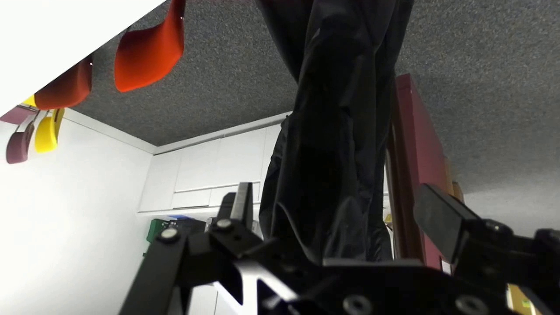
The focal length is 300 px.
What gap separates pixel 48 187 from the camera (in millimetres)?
2887

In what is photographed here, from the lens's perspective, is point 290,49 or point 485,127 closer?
point 290,49

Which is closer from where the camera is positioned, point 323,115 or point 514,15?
point 323,115

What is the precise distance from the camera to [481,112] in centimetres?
245.8

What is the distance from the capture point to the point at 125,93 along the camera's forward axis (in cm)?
269.9

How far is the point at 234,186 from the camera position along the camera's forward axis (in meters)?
2.70

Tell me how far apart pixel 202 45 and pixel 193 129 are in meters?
1.37

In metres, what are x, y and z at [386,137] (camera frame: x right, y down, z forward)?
(0.156, -0.028, 0.420)

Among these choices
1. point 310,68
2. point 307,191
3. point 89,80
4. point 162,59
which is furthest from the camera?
point 89,80

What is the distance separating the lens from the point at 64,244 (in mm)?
2913

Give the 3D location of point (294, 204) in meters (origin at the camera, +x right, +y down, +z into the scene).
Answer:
(0.017, 0.043, 0.269)

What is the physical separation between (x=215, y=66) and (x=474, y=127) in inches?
90.74

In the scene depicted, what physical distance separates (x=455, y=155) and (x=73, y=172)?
4.03 metres

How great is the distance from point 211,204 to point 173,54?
6.551ft

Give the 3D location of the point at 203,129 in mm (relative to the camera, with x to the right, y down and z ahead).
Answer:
(-773, -295, 3222)

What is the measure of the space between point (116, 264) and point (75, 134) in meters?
1.45

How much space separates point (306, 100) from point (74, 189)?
346.5cm

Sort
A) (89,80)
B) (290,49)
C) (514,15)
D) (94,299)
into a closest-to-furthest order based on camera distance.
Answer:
(290,49) → (89,80) → (514,15) → (94,299)

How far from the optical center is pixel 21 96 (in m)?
1.35

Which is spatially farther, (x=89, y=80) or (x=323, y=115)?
(x=89, y=80)

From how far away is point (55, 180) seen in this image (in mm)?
2932

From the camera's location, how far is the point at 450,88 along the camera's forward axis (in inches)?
86.28

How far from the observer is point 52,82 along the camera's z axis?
1337mm
